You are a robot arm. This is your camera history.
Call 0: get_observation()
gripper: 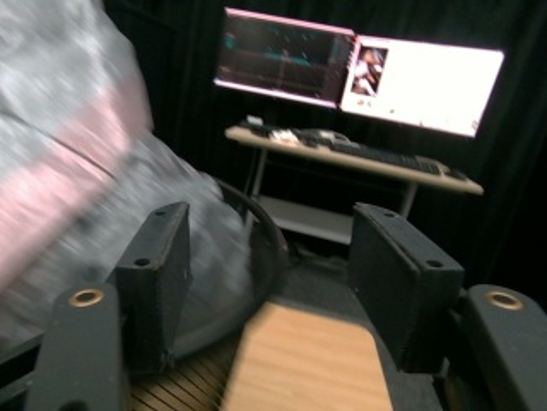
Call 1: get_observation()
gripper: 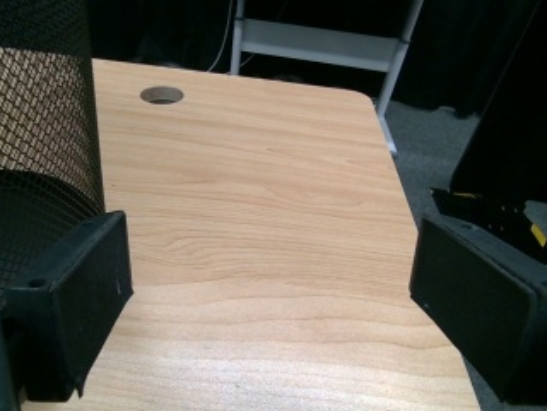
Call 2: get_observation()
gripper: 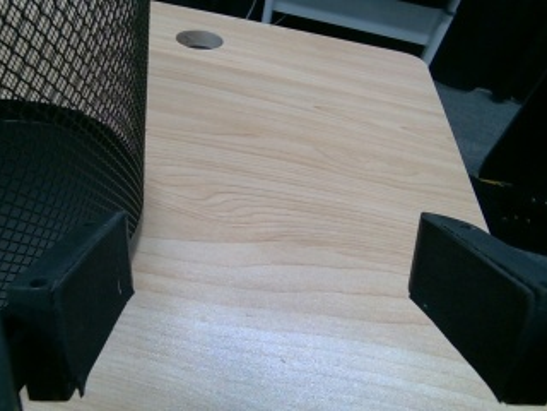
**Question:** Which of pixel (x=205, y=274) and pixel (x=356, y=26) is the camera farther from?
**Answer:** Pixel (x=356, y=26)

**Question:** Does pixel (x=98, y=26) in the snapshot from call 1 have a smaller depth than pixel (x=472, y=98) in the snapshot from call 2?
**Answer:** Yes

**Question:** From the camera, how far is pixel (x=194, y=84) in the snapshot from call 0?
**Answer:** 2.12 meters

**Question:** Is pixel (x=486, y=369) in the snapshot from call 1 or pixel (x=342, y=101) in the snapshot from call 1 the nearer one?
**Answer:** Pixel (x=486, y=369) in the snapshot from call 1

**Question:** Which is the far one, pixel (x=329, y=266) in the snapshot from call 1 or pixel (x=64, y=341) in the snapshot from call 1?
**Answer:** Pixel (x=329, y=266) in the snapshot from call 1

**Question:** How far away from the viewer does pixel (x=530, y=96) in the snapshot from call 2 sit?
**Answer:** 1.10 meters

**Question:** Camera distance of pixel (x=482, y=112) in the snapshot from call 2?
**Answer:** 1.88 meters

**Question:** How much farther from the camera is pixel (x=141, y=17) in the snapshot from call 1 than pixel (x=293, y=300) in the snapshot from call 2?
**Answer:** 1.78 meters

